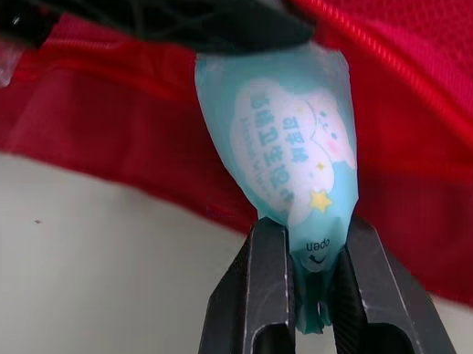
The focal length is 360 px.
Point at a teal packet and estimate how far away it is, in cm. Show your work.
Pixel: (278, 113)
Edges: (269, 53), (299, 329)
Size in pixels = √((299 − 269)² + (329 − 53)²) = 278 px
Real size ≈ 6.5 cm
Distance = focal length × real size / size in pixels = 360 × 6.5 / 278 = 8.4 cm
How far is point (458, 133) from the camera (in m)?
0.10
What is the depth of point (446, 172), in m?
0.10
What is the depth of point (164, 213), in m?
0.14
